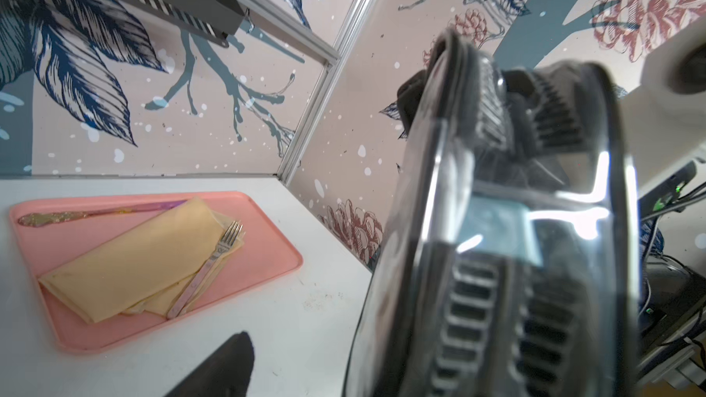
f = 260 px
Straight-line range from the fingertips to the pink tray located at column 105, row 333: 40.9 cm.
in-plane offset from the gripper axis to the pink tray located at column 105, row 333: Left: 32.5 cm / down: 19.6 cm.
